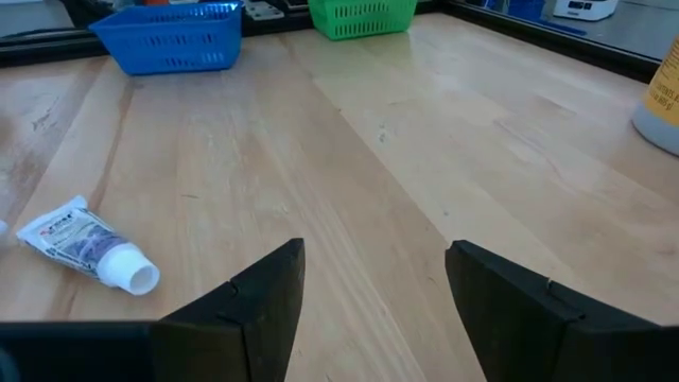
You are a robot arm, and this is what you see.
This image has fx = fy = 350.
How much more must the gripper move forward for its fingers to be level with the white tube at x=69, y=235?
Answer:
About 6.2 centimeters, forward only.
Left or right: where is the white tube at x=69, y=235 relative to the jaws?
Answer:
Going by the photo, left.
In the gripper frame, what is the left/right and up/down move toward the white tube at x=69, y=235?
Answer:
The gripper should go 15.0 centimeters left and 2.6 centimeters down.
